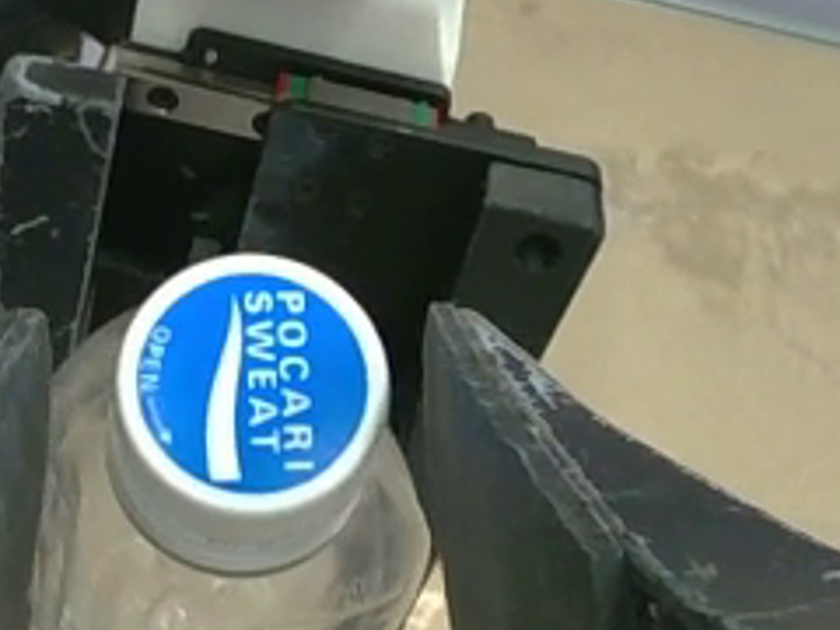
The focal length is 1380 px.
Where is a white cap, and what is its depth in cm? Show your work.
Position in the image: (257, 376)
Edges: (248, 257), (248, 572)
Span in the image = 572 - 257 = 315 px
True span ≈ 3.4 cm
Depth = focal length × true span / span in the image = 1380 × 3.4 / 315 = 14.9 cm
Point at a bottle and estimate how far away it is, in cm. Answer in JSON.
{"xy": [232, 561], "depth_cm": 15.0}
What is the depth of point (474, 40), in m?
0.721
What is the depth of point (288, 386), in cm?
14.2
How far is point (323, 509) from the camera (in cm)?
14.2
